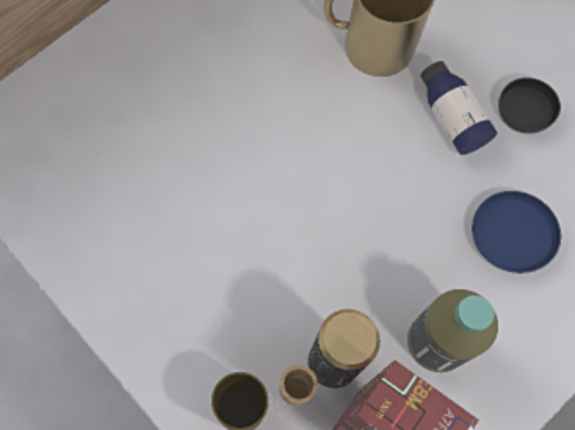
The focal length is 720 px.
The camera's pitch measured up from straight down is 21 deg.
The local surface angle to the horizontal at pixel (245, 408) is 0 deg.
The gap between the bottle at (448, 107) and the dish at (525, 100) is 0.9 inches.
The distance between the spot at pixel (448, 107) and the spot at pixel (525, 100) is 4.3 inches.
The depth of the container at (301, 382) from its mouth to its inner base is 1.9 inches.
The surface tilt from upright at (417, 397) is 90 deg.
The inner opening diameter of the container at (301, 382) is 1.1 inches.
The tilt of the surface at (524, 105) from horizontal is 0 deg.
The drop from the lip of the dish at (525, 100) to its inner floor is 0.5 inches.
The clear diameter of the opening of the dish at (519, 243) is 3.5 inches.
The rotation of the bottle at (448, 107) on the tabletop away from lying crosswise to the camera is 64 deg.
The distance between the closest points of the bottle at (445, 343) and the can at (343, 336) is 2.1 inches.
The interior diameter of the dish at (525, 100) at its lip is 2.5 inches.
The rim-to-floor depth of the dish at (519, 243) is 0.4 inches.
